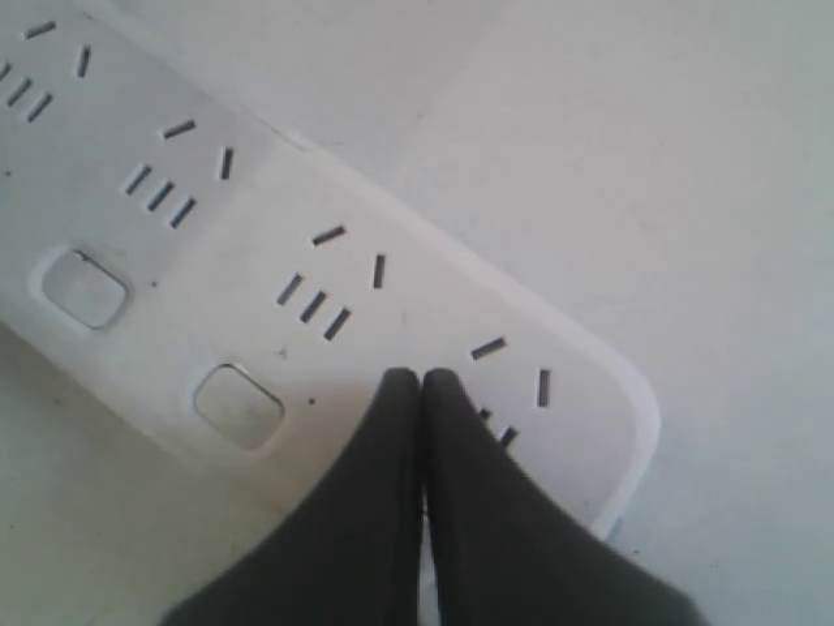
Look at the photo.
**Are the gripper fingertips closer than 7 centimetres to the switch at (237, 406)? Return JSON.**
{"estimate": true}

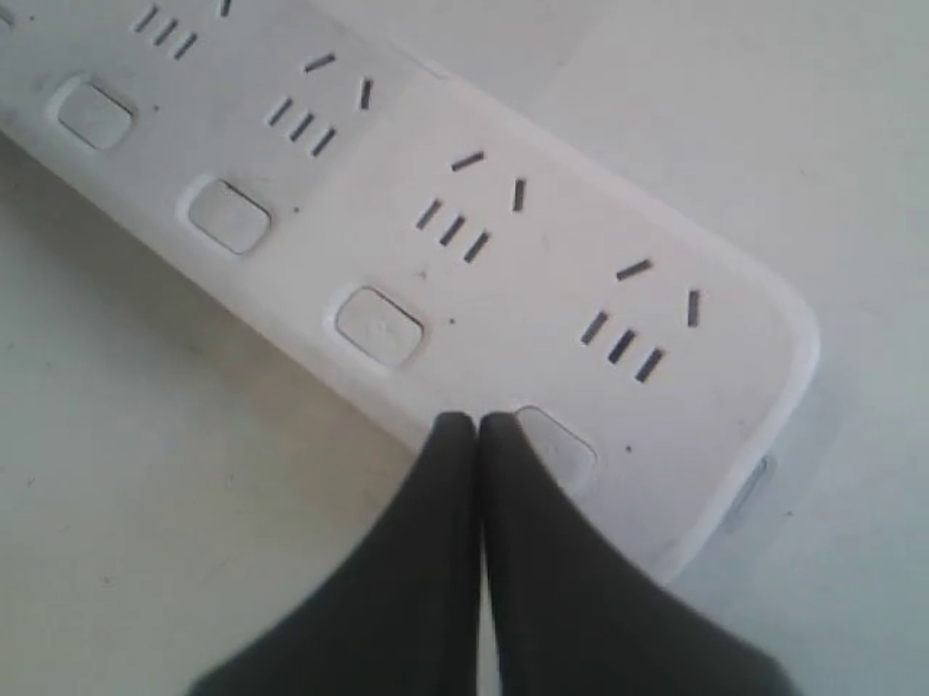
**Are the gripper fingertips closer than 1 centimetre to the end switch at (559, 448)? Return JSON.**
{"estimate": false}

